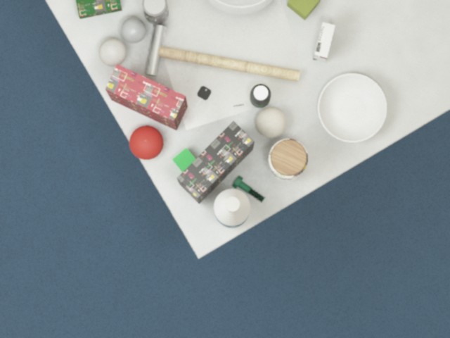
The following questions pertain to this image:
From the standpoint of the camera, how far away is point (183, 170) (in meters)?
3.929

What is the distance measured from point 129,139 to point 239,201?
337mm

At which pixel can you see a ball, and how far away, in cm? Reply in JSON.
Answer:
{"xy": [112, 52], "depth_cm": 392.5}

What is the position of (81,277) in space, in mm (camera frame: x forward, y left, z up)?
(4654, 367, -277)

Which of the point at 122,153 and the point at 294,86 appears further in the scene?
the point at 122,153

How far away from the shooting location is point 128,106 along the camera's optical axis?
3.933 metres

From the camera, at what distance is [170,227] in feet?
15.298

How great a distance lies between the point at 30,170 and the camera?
4.673m

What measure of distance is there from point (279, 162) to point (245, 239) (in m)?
0.855

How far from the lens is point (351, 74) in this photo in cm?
394.4

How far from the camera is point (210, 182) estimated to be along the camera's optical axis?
375.1 cm

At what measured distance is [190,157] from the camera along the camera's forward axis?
393.1 centimetres

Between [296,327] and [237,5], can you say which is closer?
[237,5]

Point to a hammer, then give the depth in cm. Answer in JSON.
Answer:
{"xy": [209, 60], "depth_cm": 396.0}

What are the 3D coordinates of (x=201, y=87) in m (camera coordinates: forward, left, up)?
(3.978, 0.052, 0.178)

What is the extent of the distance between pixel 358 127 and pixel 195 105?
0.360m

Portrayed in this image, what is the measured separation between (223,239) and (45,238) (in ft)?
2.756

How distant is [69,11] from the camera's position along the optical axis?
3.993 metres
